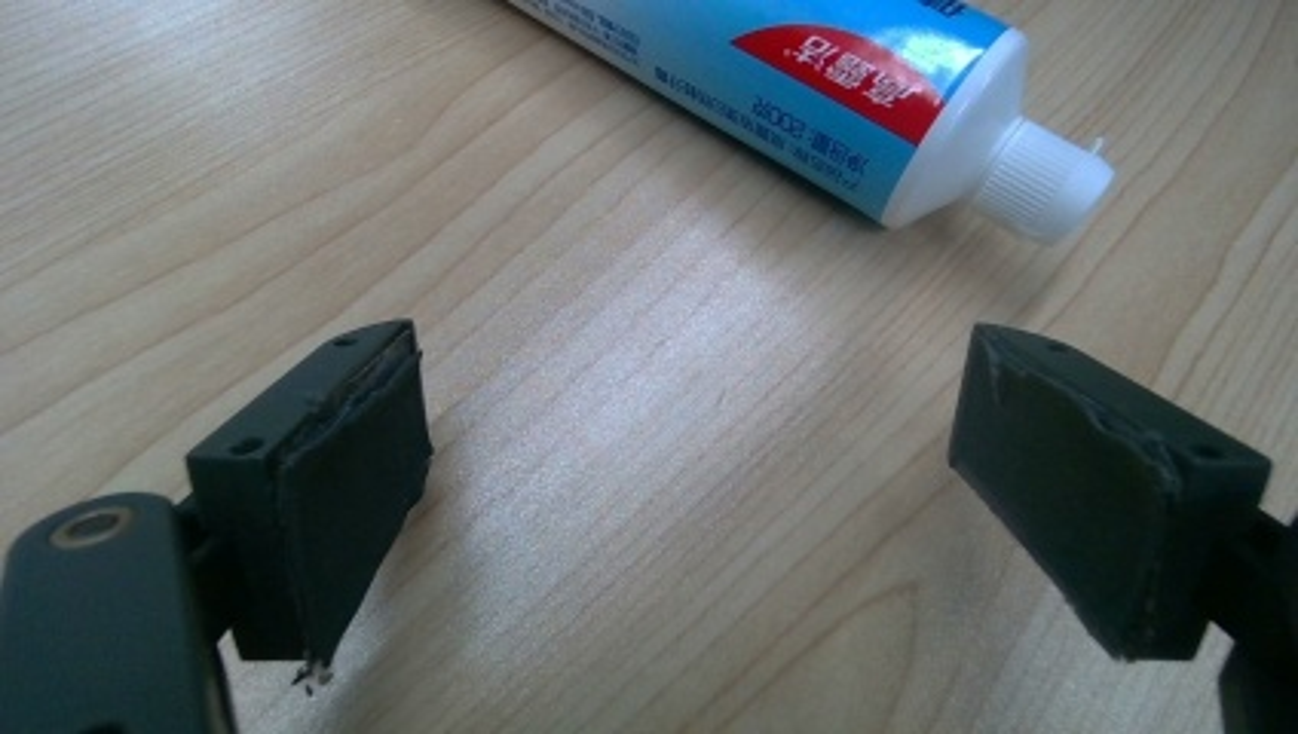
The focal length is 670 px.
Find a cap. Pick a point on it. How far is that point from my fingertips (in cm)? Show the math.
Where the fingertips would meet: pixel (708, 379), depth ~ 11.2 cm
Cap: pixel (1048, 178), depth ~ 10.9 cm
Forward = object depth - fingertip depth = 10.9 - 11.2 = -0.3 cm
Right of the fingertips ~ 5.6 cm
Down from the fingertips ~ -3.3 cm
Total distance = sqrt(forward**2 + right**2 + down**2) = sqrt((-0.3)**2 + 5.6**2 + (-3.3)**2) = 6.5 cm
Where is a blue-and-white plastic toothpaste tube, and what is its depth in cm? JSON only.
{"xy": [867, 87], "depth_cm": 10.9}
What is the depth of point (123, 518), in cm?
6.3
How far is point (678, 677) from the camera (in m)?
0.097
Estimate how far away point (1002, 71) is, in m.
0.106
